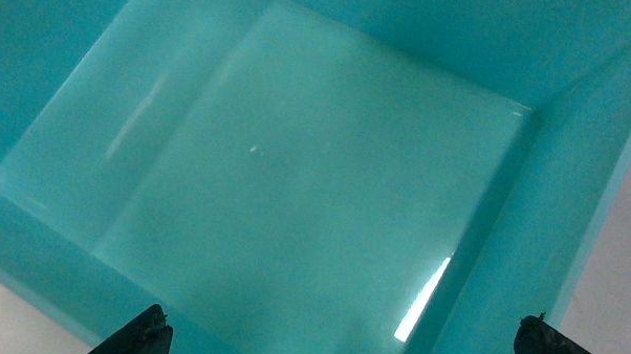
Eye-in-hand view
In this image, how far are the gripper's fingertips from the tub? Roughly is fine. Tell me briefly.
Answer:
The separation between the fingertips and the tub measures 17cm.
